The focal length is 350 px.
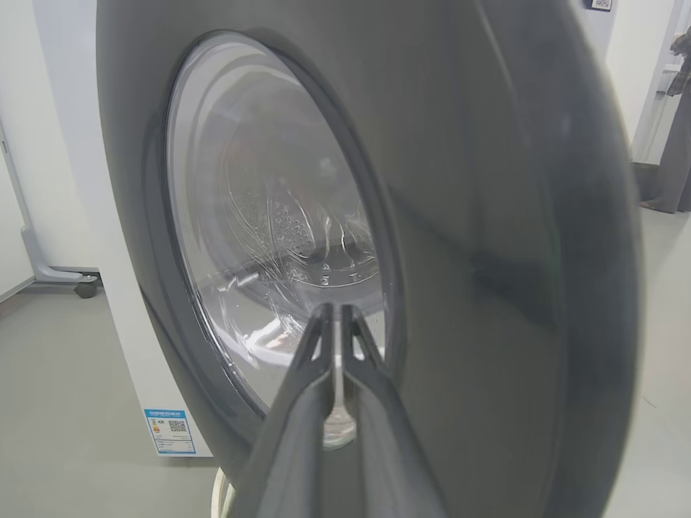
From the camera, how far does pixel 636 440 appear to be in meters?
0.694

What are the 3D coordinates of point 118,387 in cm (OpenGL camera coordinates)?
(-51.2, -29.0, -75.1)

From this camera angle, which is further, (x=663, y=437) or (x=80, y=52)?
(x=663, y=437)

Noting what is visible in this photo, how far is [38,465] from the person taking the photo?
0.561 m

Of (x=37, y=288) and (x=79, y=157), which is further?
(x=37, y=288)

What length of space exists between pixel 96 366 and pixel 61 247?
0.530 m

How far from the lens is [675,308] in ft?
4.021

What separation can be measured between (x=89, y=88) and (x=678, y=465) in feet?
3.646

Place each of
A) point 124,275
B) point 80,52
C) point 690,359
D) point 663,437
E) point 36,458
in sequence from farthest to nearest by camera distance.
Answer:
point 690,359 → point 663,437 → point 36,458 → point 124,275 → point 80,52

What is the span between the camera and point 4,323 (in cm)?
94.4

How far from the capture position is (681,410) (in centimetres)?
77.7

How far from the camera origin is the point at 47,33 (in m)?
0.343

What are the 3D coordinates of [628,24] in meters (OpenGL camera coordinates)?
(0.706, 0.586, -0.896)

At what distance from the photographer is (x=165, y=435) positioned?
0.560 metres

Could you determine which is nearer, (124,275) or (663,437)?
(124,275)

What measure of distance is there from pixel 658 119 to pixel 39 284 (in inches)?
150.12

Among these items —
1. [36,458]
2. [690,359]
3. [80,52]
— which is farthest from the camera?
[690,359]

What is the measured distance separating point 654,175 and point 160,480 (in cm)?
333.6

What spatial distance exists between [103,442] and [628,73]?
1.501 metres

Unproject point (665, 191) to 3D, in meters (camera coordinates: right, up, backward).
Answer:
(2.193, 0.463, -2.458)

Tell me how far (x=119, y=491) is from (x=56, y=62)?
62.6cm

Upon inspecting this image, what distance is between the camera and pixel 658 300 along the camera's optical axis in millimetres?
1282

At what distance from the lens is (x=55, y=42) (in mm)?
349
